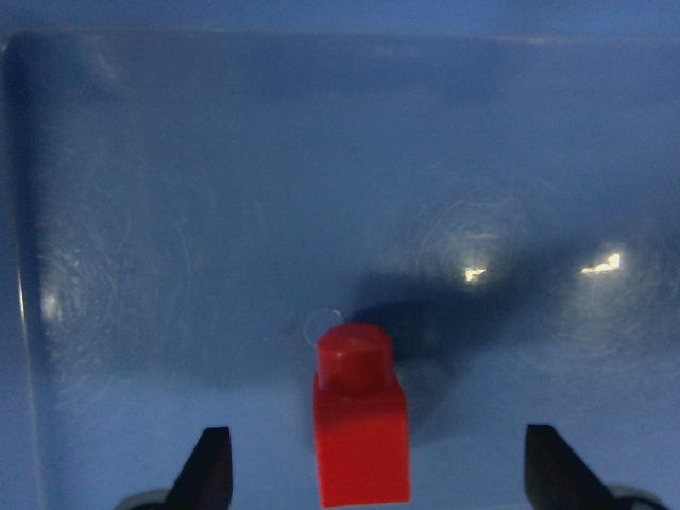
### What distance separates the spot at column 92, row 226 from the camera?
17.8 cm

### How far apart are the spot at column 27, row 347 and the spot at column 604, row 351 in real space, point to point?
22.1 cm

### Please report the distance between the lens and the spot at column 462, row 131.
18.0 cm

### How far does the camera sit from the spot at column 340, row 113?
17.7 cm

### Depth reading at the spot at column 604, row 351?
19.5 cm

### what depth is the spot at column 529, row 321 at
19.2 cm

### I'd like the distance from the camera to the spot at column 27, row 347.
18.1 cm

